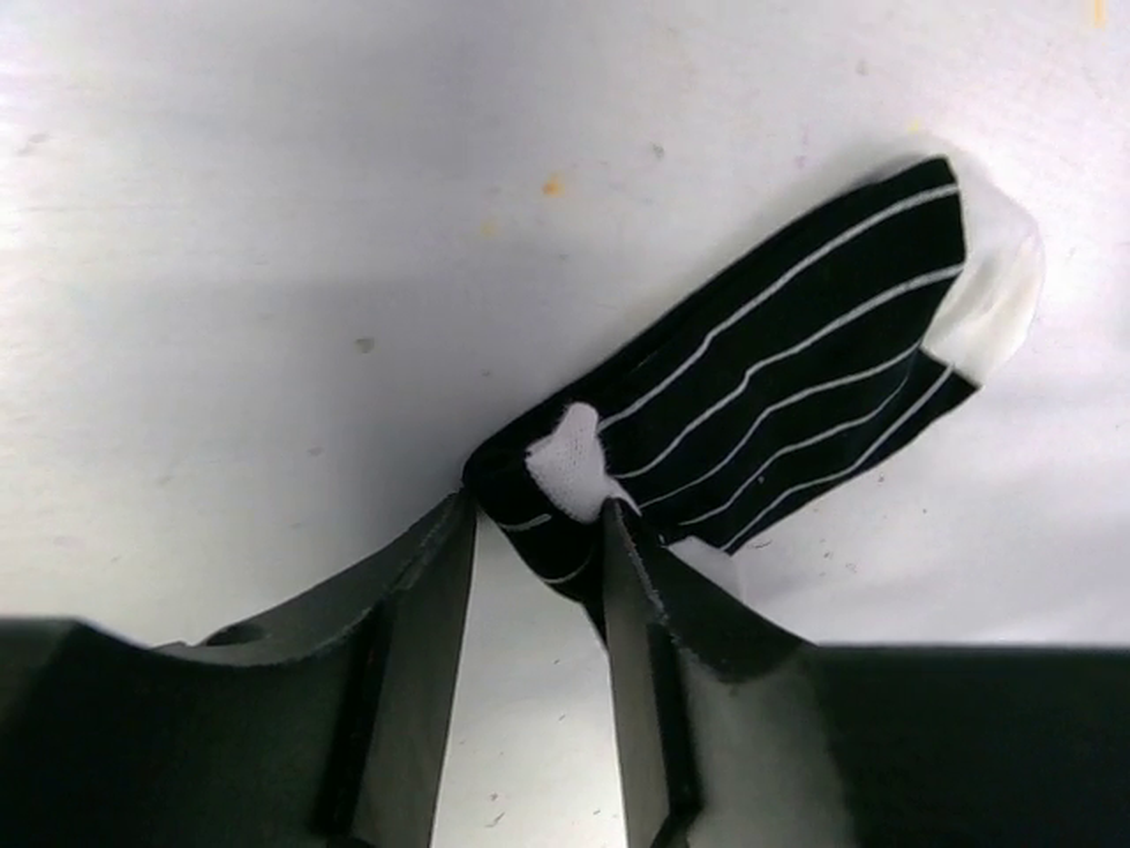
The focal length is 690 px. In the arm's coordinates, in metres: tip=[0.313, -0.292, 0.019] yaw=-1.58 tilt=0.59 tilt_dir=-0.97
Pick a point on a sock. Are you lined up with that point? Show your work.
Sock: pixel (853, 327)
Going straight down, the gripper lands at: (535, 510)
Error right in the picture ≈ 0.084 m
Error up in the picture ≈ 0.028 m
Picture right, in the arm's axes = (cos(yaw), sin(yaw)) = (cos(-1.58), sin(-1.58)) = (-0.009, -1.000)
Picture up, in the arm's axes = (-sin(yaw), cos(yaw)) = (1.000, -0.009)
Move = error right × picture right + error up × picture up = 0.084 × (-0.009, -1.000) + 0.028 × (1.000, -0.009) = (0.027, -0.084) m
Goal = tip + move = (0.313, -0.292) + (0.027, -0.084) = (0.340, -0.376) m
Length of the move = √(0.027² + (-0.084)²) = 0.088 m
Lined up (within 0.02 m)? 0.088 ≥ 0.02, so no
